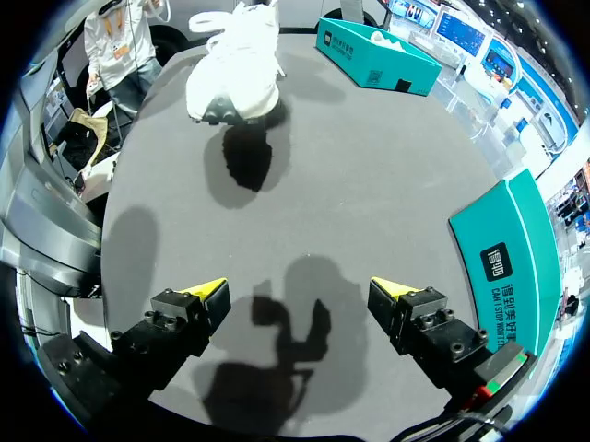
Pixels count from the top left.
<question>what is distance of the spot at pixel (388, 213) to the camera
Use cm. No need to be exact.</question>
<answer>27</answer>
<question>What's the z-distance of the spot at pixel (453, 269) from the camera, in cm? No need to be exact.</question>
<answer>24</answer>
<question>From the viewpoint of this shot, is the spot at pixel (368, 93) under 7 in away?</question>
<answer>no</answer>
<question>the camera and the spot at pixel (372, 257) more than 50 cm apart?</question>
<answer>no</answer>
